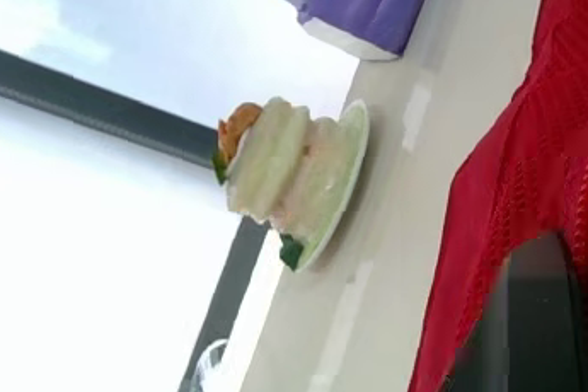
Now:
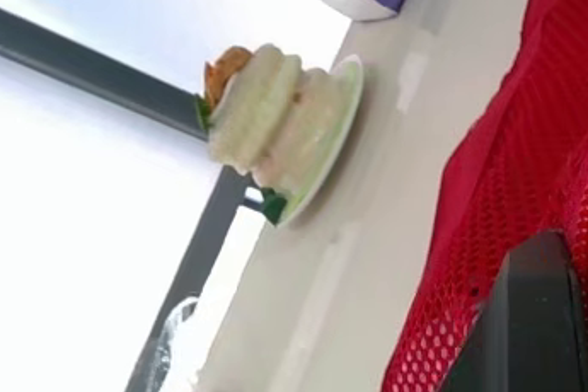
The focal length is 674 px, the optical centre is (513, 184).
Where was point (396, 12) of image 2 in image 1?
[398, 55]
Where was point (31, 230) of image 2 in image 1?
[71, 274]
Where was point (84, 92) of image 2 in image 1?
[112, 138]
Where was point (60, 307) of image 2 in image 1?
[101, 346]
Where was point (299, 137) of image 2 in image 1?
[310, 186]
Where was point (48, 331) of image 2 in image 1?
[92, 369]
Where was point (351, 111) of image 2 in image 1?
[359, 159]
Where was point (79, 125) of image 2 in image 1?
[109, 170]
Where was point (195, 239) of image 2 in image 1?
[224, 273]
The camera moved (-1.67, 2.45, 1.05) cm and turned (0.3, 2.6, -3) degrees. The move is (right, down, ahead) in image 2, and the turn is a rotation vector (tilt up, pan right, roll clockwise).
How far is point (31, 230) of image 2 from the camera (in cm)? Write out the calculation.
Same point in image 1: (71, 274)
Lens distortion: too large to triangulate
Depth by eye ≈ 59.9 cm
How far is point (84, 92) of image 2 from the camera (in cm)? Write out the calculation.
Same point in image 1: (112, 138)
Lens distortion: too large to triangulate
Depth by eye ≈ 63.0 cm
